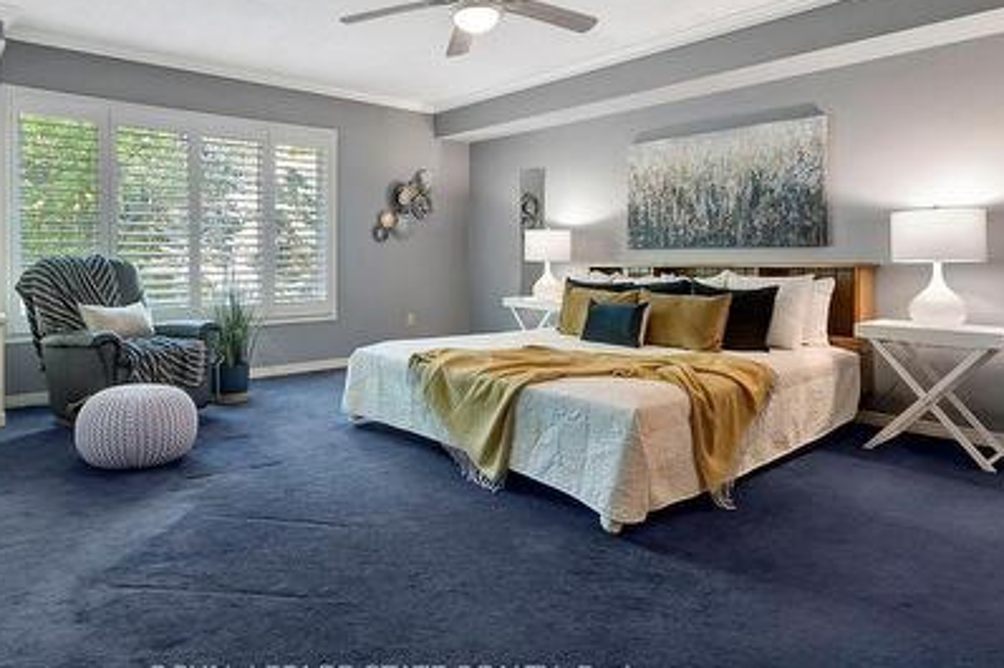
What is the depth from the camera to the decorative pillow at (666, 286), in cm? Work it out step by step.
Opposite edges: (639, 287), (692, 287)
Real size across the line of sight ≈ 34.6 cm
Size in pixels = 692 - 639 = 53 px
Focal length ≈ 690 px
Depth = focal length · real size / size in pixels = 690 · 34.6 / 53 = 450.5 cm
